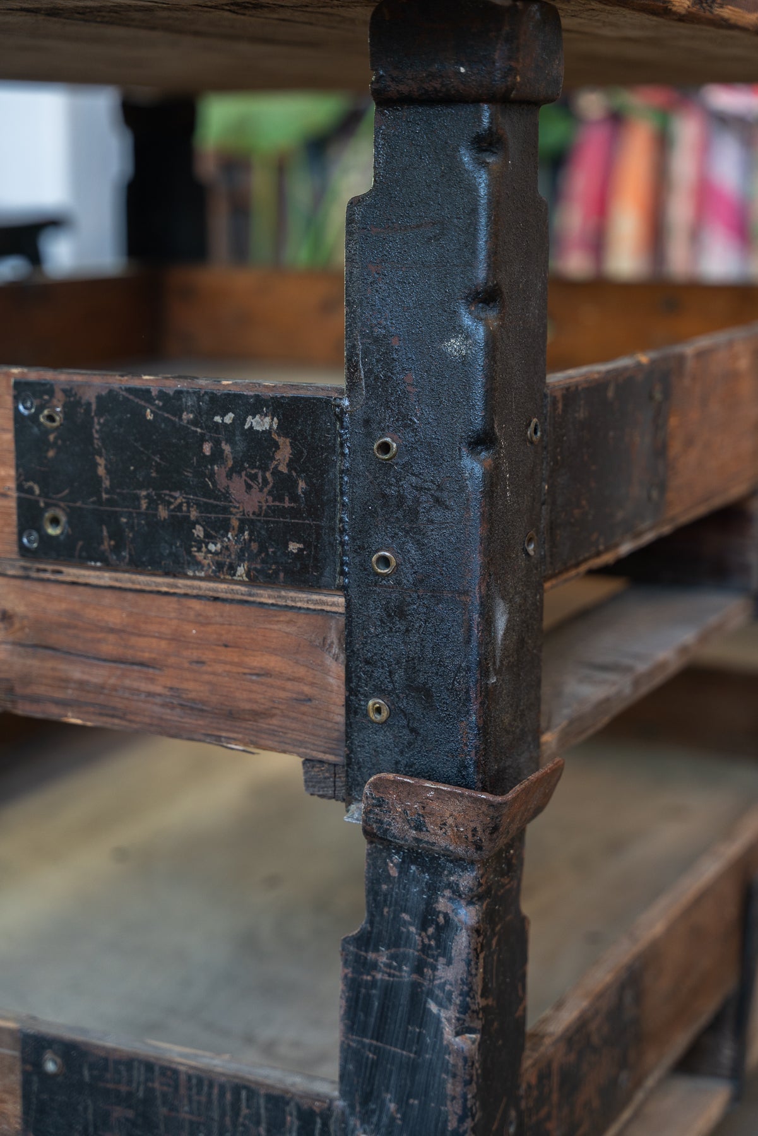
Question: bigger one? the metal plate on wood at (x=180, y=481) vs the rusted metal edge at (x=454, y=812)
Answer: The metal plate on wood.

Question: How far do you reckon the metal plate on wood at (x=180, y=481) is from the rusted metal edge at (x=454, y=812) (meters)? A rough figure will do.
Answer: 0.12m.

Question: Tell me how far into the scene the rusted metal edge at (x=454, y=812) sits, measured from the camera. I need it in meters. A rough figure will do.
Answer: 0.57m.

